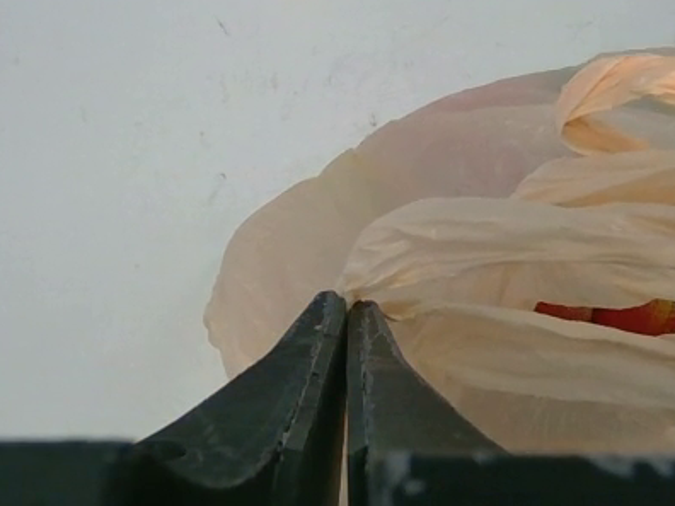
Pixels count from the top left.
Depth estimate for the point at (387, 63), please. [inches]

18.2 in

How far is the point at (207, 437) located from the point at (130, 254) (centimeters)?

38.1 cm

